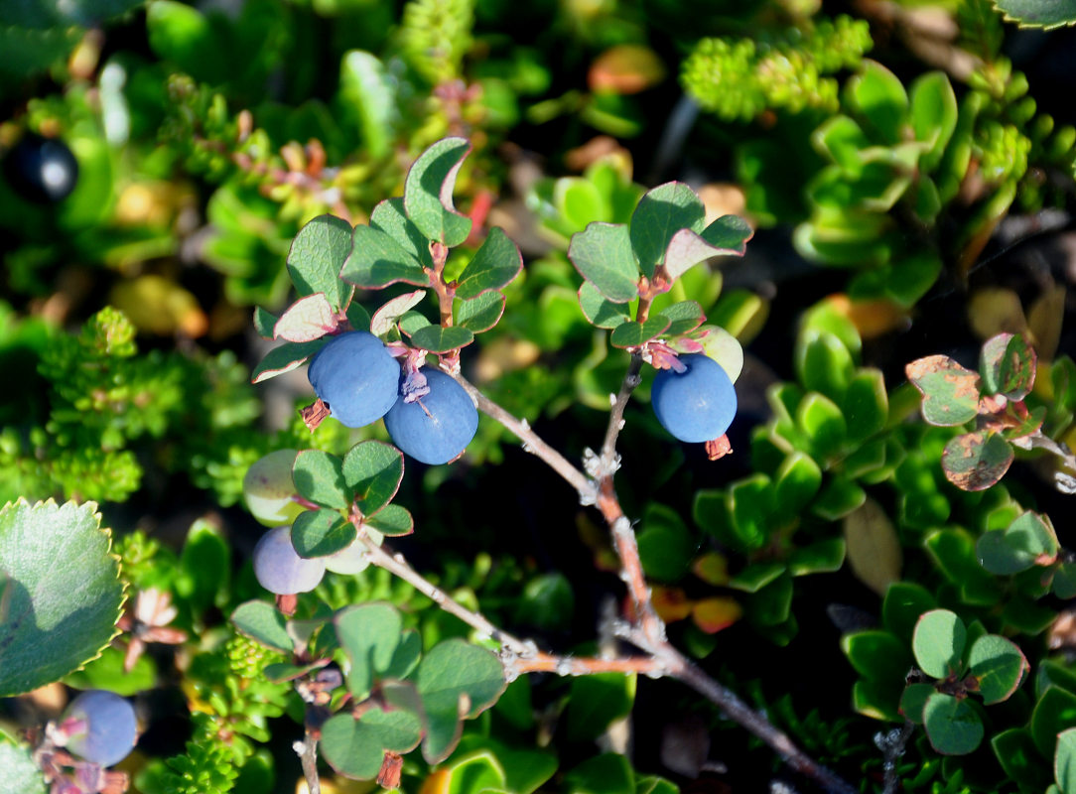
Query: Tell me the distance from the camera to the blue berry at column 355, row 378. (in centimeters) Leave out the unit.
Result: 10.3
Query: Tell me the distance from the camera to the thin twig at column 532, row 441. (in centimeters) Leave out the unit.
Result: 11.4
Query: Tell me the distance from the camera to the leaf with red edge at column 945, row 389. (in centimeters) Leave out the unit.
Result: 12.7
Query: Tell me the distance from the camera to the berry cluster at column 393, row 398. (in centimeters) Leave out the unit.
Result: 10.5
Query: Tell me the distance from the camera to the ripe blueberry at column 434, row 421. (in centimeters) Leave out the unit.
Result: 10.7
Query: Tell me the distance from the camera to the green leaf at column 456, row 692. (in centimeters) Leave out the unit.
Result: 11.1
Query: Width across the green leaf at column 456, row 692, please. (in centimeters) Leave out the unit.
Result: 0.7
